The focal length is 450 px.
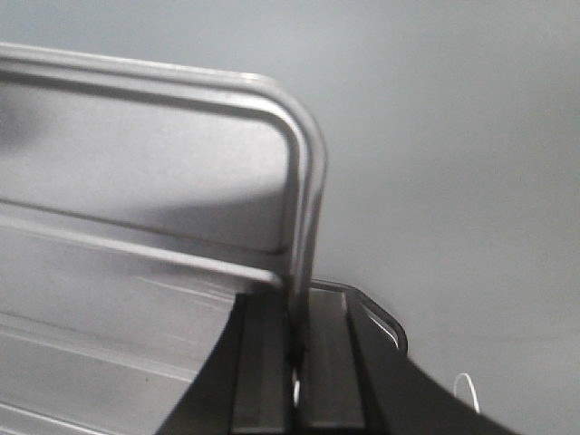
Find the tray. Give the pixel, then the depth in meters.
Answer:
(137,163), 0.129 meters

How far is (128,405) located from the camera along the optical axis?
193mm

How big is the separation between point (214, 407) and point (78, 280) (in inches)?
3.60

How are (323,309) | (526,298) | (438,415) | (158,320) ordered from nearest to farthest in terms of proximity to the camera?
(438,415) → (323,309) → (158,320) → (526,298)

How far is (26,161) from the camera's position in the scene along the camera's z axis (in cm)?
13.6

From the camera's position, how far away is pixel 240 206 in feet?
0.407

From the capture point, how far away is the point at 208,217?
4.99 inches

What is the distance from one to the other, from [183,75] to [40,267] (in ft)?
0.274

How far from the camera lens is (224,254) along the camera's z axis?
0.409 feet

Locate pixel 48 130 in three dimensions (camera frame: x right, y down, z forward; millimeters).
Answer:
(-71, -22, 133)

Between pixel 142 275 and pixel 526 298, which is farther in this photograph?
pixel 526 298

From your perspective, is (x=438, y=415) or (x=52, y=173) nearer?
(x=438, y=415)

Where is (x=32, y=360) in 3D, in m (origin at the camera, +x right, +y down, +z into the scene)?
(-0.107, 0.065, 0.187)

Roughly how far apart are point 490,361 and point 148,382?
0.946 meters

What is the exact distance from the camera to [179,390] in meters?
0.172

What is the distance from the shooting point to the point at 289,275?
11.8 cm

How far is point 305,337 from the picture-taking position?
10.1cm

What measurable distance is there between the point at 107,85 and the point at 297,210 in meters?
0.062
